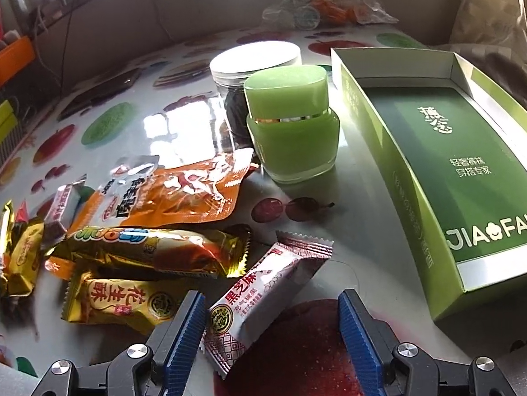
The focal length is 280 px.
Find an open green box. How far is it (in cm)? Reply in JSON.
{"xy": [469, 169], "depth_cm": 15.7}
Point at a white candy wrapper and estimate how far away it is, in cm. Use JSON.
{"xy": [262, 299], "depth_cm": 11.1}
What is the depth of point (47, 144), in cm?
31.4
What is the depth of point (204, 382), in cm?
11.3
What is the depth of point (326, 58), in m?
0.302
